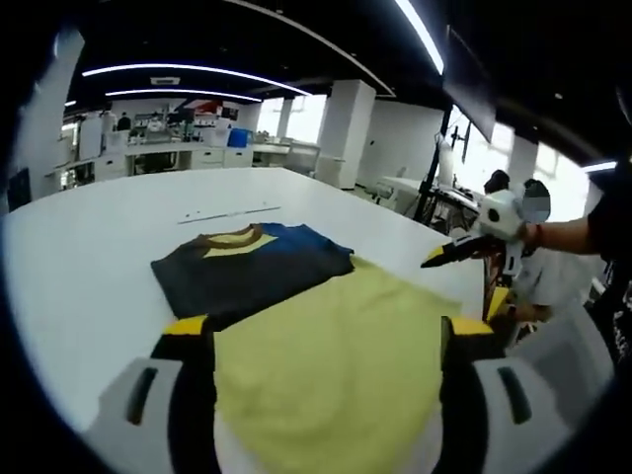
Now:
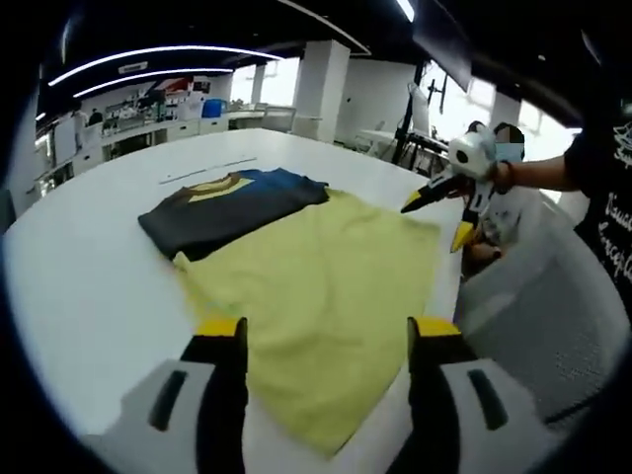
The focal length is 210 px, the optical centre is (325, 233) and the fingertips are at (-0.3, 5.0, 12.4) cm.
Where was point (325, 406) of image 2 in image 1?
out of view
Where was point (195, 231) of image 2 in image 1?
[210, 297]
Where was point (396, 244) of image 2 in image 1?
[418, 327]
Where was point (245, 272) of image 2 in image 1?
[262, 354]
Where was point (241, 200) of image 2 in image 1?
[262, 264]
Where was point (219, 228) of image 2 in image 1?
[237, 297]
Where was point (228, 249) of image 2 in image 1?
[246, 325]
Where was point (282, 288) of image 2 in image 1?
[301, 377]
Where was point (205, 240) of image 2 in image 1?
[221, 310]
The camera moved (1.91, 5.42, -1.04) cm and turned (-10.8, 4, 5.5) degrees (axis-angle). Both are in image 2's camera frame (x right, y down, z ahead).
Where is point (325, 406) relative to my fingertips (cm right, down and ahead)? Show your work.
Match in image 1: out of view, so can't triangulate
Depth by eye: about 11.2 cm
Right of the camera: about 0.0 cm
Down from the camera: about 12.3 cm
Offset = (right, down, depth) - fingertips = (0.0, 12.3, 11.2) - (-0.3, 5.0, 12.4) = (0.3, 7.3, -1.2) cm
If I closed now, would that point be between the fingertips? no
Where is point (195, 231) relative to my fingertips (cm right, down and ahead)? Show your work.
Match in image 1: (210, 297)
Lens distortion: too large to triangulate
Depth by eye: about 23.4 cm
Right of the camera: about -16.9 cm
Down from the camera: about -0.3 cm
Offset = (right, down, depth) - fingertips = (-16.9, -0.3, 23.4) - (-0.3, 5.0, 12.4) = (-16.6, -5.3, 11.0) cm
If I closed now, would that point be between the fingertips? no
